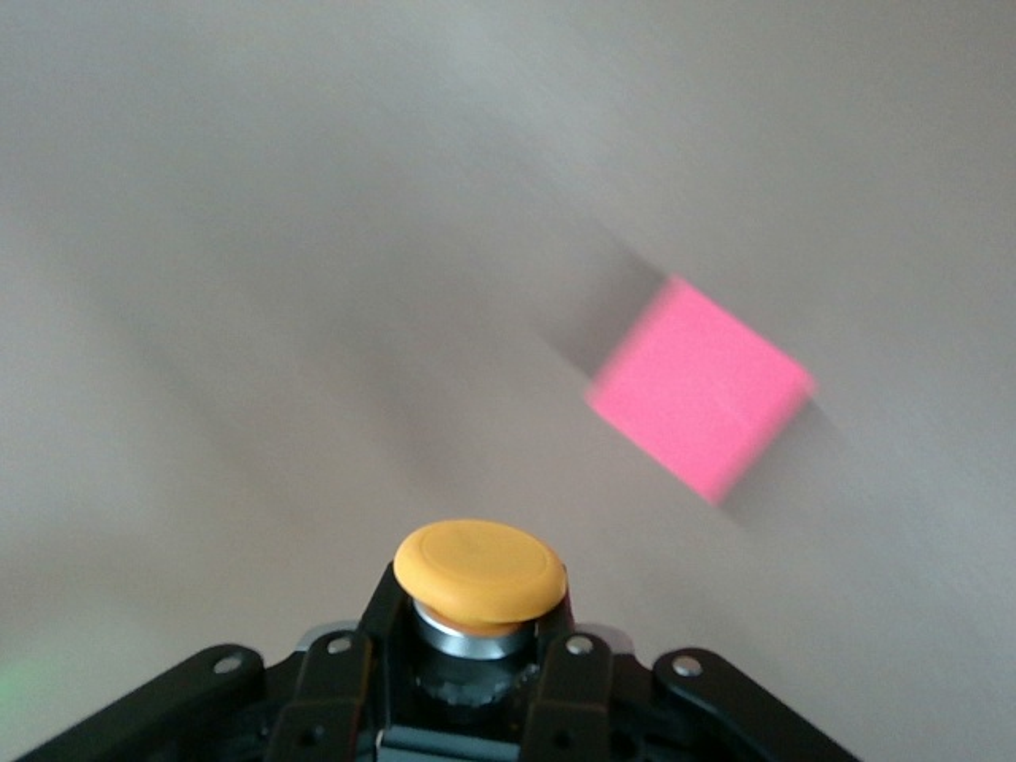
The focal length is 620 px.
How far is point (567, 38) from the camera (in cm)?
28.2
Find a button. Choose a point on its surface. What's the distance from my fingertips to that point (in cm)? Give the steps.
Where the fingertips would meet: pixel (474, 620), depth ≈ 16.4 cm
Button: pixel (484, 578), depth ≈ 12.9 cm
Forward = object depth − fingertip depth = 12.9 − 16.4 = -3.5 cm
Right of the fingertips ≈ 0.4 cm
Down from the fingertips ≈ -2.2 cm
Distance = √(forward² + right² + down²) = √((-3.5)² + 0.4² + (-2.2)²) = 4.2 cm
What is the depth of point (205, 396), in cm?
35.7
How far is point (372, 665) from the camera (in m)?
0.115
